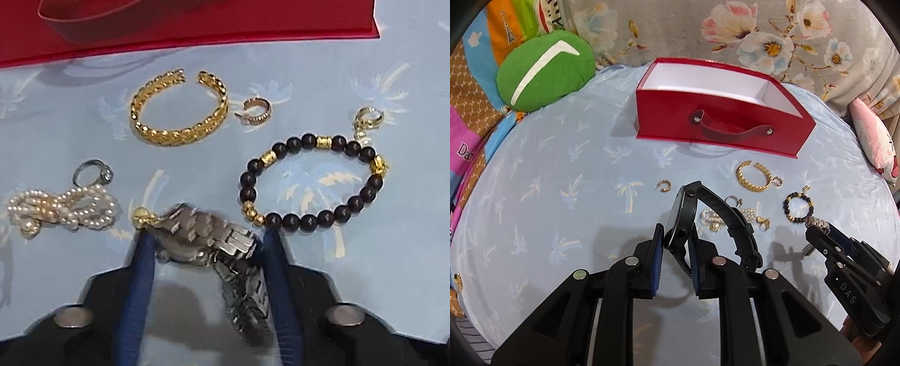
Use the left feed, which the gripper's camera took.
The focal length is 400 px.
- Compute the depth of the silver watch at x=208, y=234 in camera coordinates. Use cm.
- 12.3 cm
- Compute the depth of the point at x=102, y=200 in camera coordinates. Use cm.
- 19.4 cm
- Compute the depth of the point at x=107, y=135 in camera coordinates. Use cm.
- 23.9 cm
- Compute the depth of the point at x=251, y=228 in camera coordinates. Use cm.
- 18.8 cm
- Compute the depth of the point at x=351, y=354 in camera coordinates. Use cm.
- 7.1 cm
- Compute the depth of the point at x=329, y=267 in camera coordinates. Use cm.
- 17.1 cm
